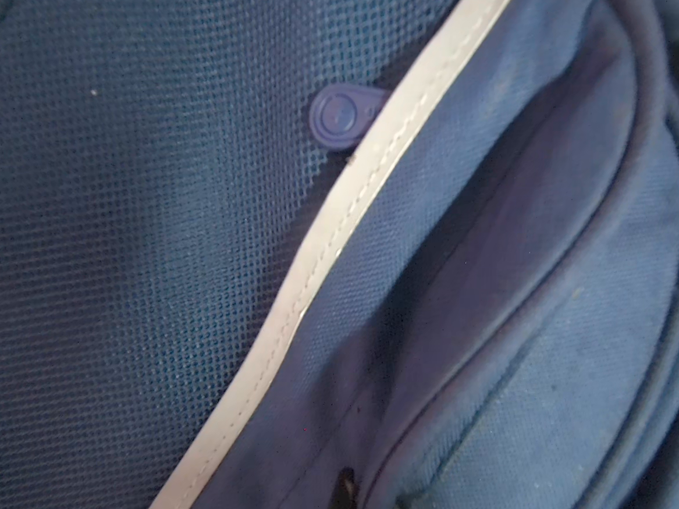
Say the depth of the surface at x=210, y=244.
approx. 9.4 cm
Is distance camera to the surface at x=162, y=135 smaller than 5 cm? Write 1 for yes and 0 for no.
0
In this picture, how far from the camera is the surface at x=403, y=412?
approx. 8.3 cm
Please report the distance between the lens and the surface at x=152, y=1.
approx. 8.6 cm
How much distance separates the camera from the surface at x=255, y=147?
approx. 8.9 cm
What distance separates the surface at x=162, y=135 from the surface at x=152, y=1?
approx. 2.5 cm
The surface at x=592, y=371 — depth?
approx. 8.3 cm
